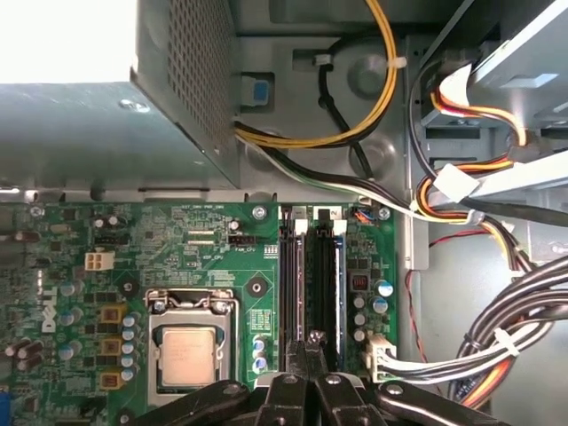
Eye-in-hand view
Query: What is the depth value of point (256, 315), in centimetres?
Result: Approximately 20.2 cm
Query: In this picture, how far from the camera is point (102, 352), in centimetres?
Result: Approximately 19.9 cm
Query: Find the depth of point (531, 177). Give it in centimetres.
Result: Approximately 10.8 cm
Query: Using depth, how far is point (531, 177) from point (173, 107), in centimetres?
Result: Approximately 10.8 cm
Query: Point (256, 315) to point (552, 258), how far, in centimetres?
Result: Approximately 14.7 cm
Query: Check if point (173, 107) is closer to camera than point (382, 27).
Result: Yes
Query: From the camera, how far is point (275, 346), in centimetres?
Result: Approximately 20.0 cm
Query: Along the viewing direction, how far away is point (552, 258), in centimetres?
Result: Approximately 15.1 cm
